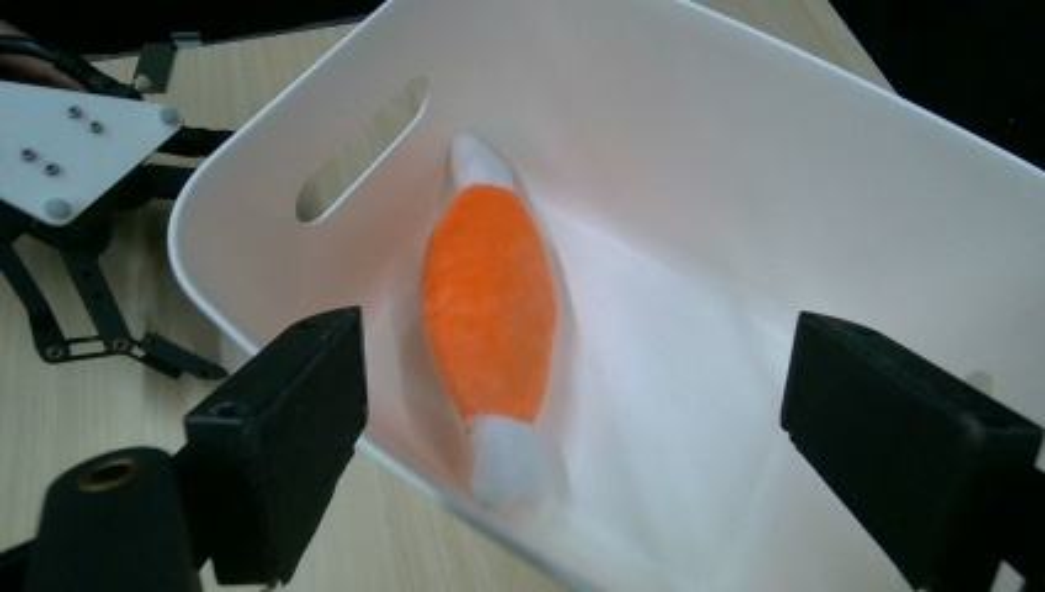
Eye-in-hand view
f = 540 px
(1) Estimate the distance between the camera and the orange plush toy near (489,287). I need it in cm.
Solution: Approx. 25.0 centimetres.
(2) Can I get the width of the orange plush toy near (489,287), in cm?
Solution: Approx. 6.6 centimetres.
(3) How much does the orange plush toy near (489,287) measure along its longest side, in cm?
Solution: Approx. 18.0 centimetres.
